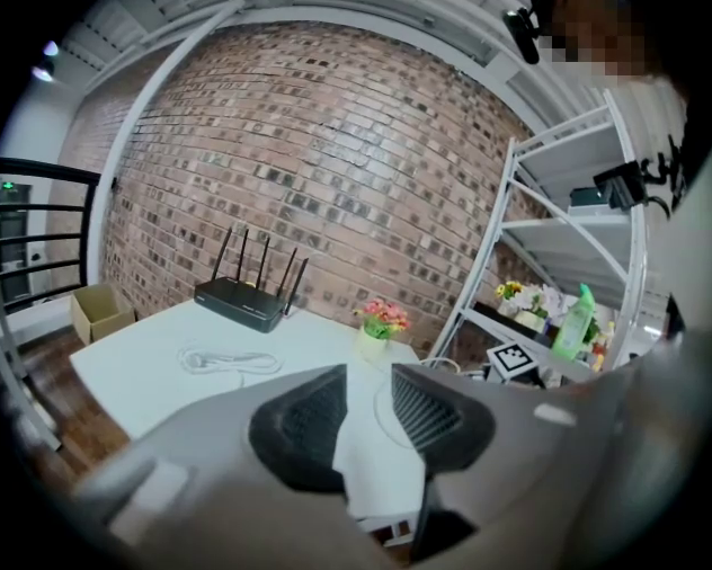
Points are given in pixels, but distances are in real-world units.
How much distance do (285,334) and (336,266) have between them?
0.303m

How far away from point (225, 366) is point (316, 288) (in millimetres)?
423

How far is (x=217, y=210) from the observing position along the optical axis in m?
0.544

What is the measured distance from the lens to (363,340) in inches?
19.43

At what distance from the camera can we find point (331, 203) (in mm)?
585

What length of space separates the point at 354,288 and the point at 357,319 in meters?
0.128

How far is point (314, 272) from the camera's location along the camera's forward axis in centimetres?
63.0

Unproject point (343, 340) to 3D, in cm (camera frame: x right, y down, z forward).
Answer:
(-4.4, 18.8, 55.6)

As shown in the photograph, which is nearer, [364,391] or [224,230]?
[364,391]

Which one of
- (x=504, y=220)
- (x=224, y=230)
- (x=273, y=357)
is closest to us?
(x=273, y=357)

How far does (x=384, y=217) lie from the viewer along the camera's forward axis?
610mm

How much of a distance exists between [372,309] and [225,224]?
649 millimetres

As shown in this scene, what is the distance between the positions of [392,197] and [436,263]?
319 mm

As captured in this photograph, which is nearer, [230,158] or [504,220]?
[230,158]

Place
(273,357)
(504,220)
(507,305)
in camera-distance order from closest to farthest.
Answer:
(273,357), (507,305), (504,220)

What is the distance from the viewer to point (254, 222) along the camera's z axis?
1.877 feet

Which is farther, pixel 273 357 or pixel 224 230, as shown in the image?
pixel 224 230

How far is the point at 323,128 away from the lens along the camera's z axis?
1.697ft

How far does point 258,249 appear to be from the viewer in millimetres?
595

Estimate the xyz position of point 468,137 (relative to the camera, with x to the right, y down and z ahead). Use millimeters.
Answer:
(525, -694, 550)

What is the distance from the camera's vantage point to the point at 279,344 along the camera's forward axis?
1.314 feet

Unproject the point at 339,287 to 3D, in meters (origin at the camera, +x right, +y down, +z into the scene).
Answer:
(-0.063, 0.011, 0.649)

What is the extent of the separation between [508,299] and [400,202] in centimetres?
56.7
